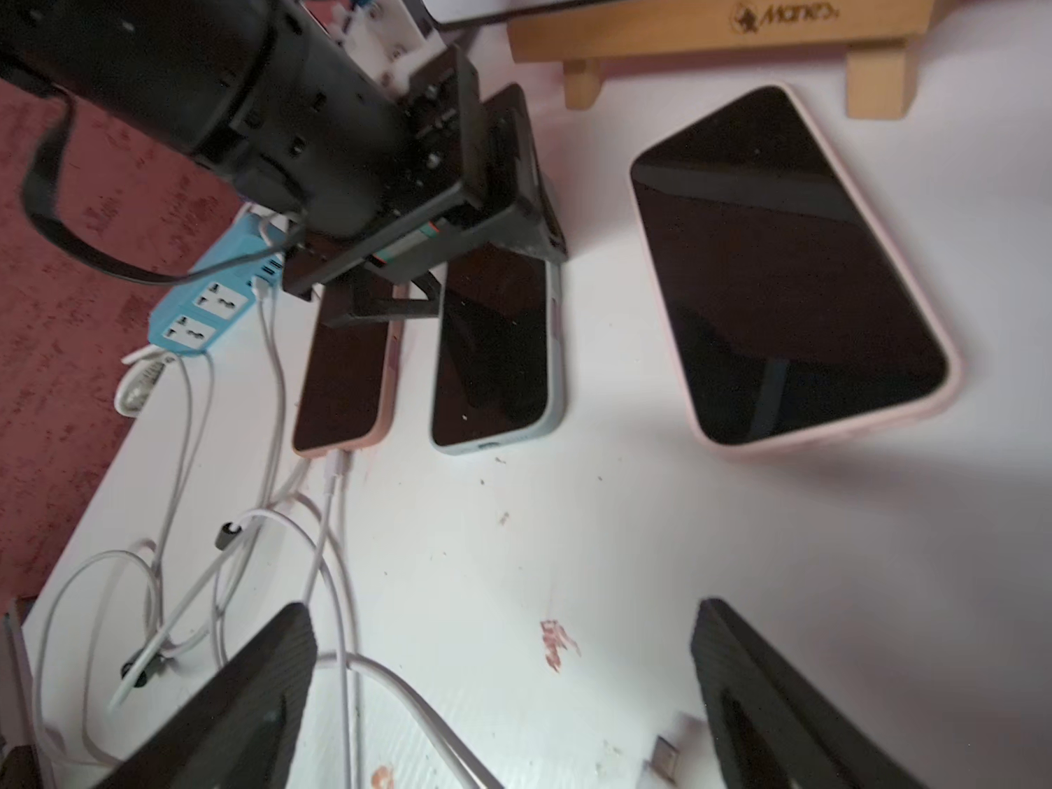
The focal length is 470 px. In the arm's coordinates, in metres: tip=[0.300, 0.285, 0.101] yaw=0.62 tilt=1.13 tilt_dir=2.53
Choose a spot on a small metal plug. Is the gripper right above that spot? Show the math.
Small metal plug: at (669, 754)
Going straight down, the gripper lands at: (647, 652)
Error right in the image ≈ 0.002 m
Error up in the image ≈ -0.025 m
Image right, in the arm's axes = (cos(yaw), sin(yaw)) = (cos(0.62), sin(0.62)) = (0.814, 0.581)
Image up, in the arm's axes = (-sin(yaw), cos(yaw)) = (-0.581, 0.814)
Move = error right * image right + error up * image up = 0.002 * (0.814, 0.581) + (-0.025) * (-0.581, 0.814) = (0.016, -0.019) m
Target = tip + move = (0.300, 0.285) + (0.016, -0.019) = (0.316, 0.266) m
Length of the move = sqrt(0.016^2 + (-0.019)^2) = 0.025 m
Lined up (within 0.02 m)? 0.025 >= 0.02, so no
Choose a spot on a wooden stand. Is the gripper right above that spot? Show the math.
Wooden stand: at (734, 22)
Going straight down, the gripper lands at: (647, 652)
Error right in the image ≈ 0.083 m
Error up in the image ≈ 0.182 m
Image right, in the arm's axes = (cos(yaw), sin(yaw)) = (cos(0.62), sin(0.62)) = (0.814, 0.581)
Image up, in the arm's axes = (-sin(yaw), cos(yaw)) = (-0.581, 0.814)
Move = error right * image right + error up * image up = 0.083 * (0.814, 0.581) + 0.182 * (-0.581, 0.814) = (-0.038, 0.196) m
Target = tip + move = (0.300, 0.285) + (-0.038, 0.196) = (0.262, 0.481) m
Length of the move = sqrt((-0.038)^2 + 0.196^2) = 0.200 m
Lined up (within 0.02 m)? 0.200 >= 0.02, so no
